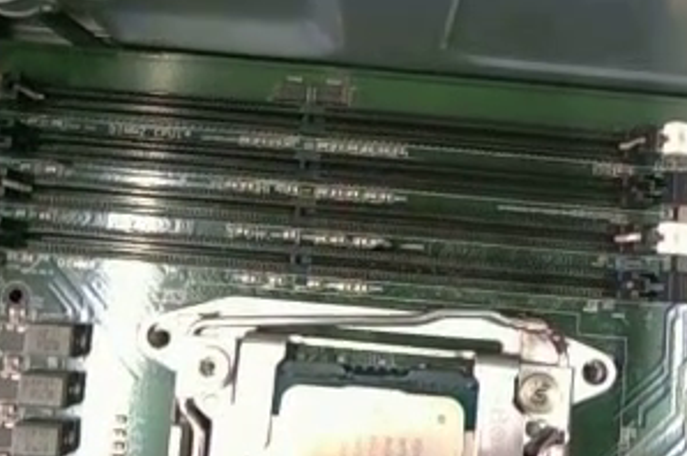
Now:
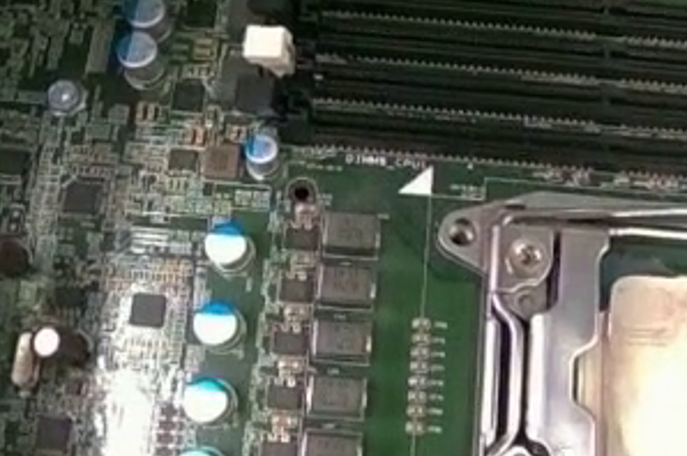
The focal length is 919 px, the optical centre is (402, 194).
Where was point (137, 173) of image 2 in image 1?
out of view
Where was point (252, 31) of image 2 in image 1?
out of view
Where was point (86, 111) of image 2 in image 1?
out of view
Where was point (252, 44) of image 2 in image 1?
out of view
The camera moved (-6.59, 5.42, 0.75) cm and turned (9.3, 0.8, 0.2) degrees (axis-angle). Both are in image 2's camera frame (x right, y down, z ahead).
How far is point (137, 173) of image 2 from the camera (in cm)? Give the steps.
Match in image 1: out of view, so can't triangulate
Depth ≈ 18.1 cm
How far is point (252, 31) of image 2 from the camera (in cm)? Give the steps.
Match in image 1: out of view, so can't triangulate
Depth ≈ 17.1 cm
